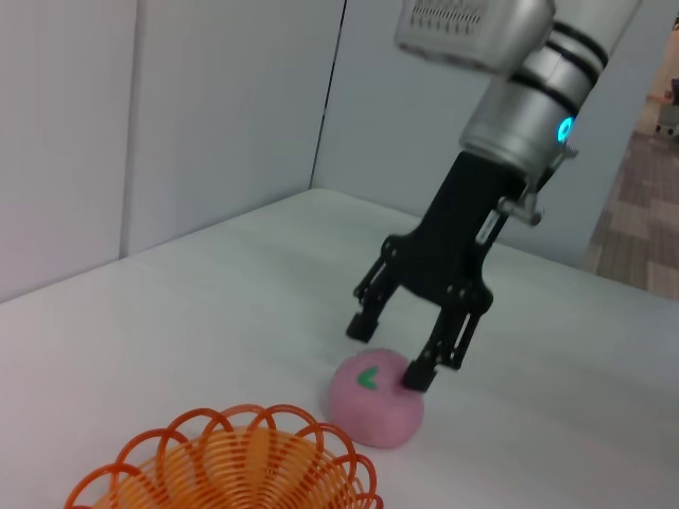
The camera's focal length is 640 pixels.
The actual distance between the point at (490, 441) and the point at (639, 237) is close to 2.34 meters.
Of the point at (639, 237) and the point at (490, 441), the shallower in depth is the point at (490, 441).
As the crow flies, the point at (137, 326) to the point at (640, 142) is 4.71 meters.
The camera sees the point at (640, 142) at a depth of 4.51 meters.
The distance from the camera to the point at (204, 39) exceeds that to the point at (194, 446) by 0.23 meters.
In camera coordinates, the point at (137, 326) has a depth of 0.48 meters.
